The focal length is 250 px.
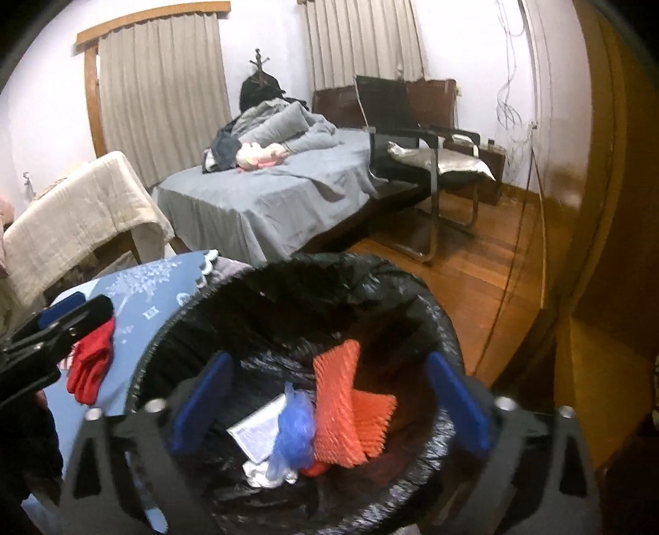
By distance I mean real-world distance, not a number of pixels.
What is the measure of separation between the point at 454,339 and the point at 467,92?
97.79 inches

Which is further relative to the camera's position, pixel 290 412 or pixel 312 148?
pixel 312 148

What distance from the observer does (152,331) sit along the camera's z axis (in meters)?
0.289

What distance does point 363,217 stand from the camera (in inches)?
53.05

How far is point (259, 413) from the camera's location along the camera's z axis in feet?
0.970

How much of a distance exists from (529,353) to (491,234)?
59.09 inches

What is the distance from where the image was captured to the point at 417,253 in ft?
3.953

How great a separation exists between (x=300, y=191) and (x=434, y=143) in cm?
58.3

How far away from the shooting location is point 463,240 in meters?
1.345

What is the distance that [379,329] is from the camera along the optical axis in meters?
0.272

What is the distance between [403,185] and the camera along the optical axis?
1499mm

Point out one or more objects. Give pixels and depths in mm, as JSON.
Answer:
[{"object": "bin", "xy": [437, 325], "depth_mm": 217}]

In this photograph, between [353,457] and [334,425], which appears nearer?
[353,457]

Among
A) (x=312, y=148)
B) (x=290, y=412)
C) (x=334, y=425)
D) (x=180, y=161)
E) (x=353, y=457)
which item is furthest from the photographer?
(x=180, y=161)

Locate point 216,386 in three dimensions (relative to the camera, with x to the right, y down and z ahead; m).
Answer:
(-0.049, 0.045, 0.095)

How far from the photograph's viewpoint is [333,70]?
2.189 metres

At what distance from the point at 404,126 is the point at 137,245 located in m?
1.419

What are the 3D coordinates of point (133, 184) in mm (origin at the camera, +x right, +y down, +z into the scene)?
(-618, -302, 574)
